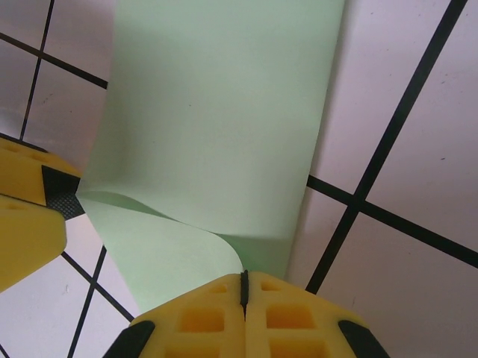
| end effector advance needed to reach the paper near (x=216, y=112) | 2.0in. |
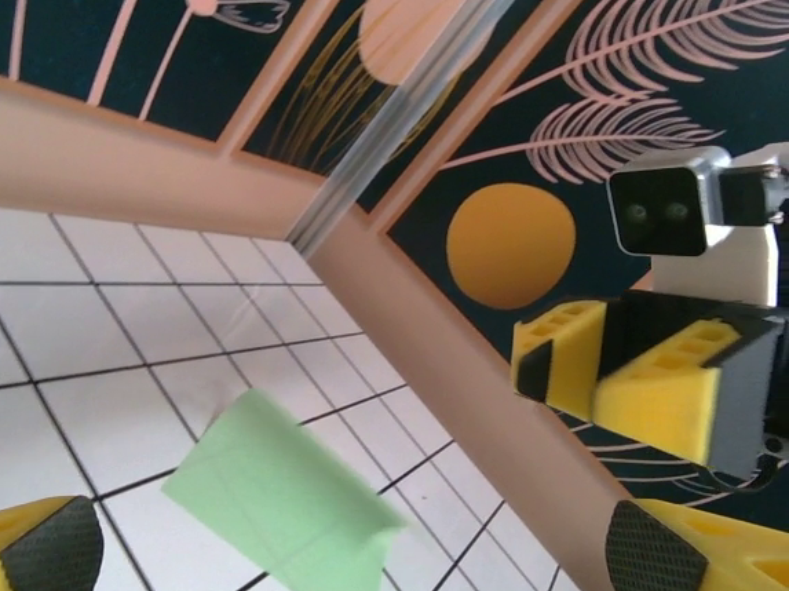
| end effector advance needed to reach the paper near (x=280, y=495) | 11.1in. |
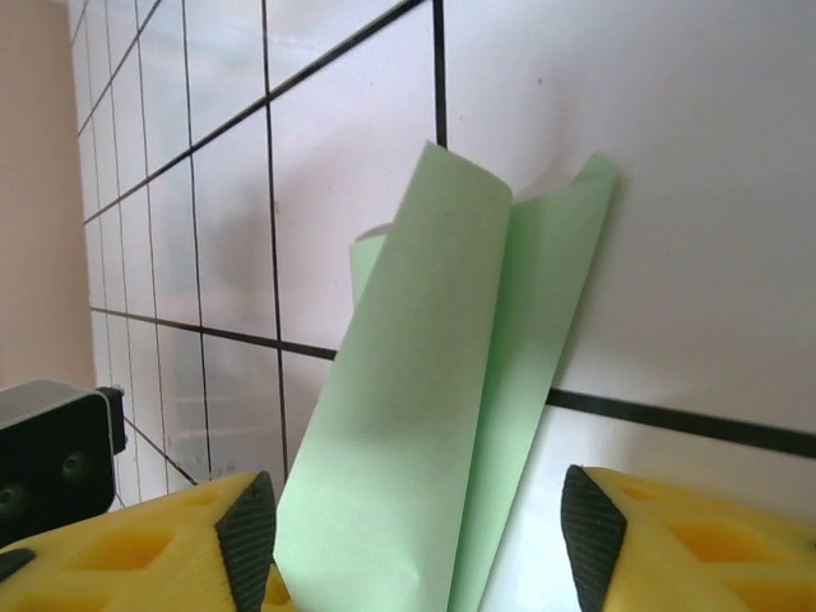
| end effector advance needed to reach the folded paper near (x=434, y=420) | 0.6in. |
